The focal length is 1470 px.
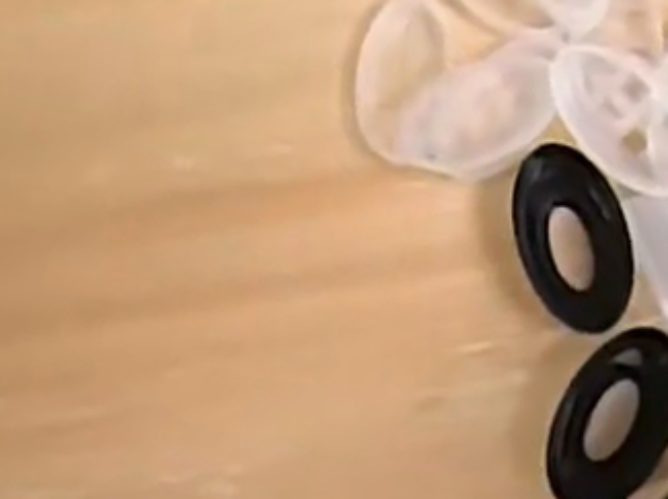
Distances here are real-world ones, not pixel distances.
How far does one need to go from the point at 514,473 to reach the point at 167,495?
0.066 m

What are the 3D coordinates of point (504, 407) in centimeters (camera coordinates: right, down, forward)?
(3.2, 3.0, 27.7)

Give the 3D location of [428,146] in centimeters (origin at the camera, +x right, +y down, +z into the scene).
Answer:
(1.8, -1.9, 27.2)

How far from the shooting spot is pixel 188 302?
0.292 meters

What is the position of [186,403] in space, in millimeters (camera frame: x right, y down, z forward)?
(-28, 30, 289)

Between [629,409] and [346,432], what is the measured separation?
53 millimetres

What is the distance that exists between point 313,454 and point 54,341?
57mm

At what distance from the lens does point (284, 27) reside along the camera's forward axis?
294 millimetres

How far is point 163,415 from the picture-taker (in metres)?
0.290

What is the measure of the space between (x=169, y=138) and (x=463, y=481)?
89mm

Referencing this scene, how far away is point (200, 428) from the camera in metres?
0.288

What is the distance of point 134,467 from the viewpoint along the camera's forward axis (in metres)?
0.289

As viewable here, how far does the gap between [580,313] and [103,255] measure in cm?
9.5

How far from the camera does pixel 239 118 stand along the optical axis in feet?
0.970

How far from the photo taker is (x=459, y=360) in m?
0.279

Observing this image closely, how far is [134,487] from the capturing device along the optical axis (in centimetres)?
28.9

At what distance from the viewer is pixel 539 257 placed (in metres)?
0.276

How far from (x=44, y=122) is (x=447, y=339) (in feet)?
0.303
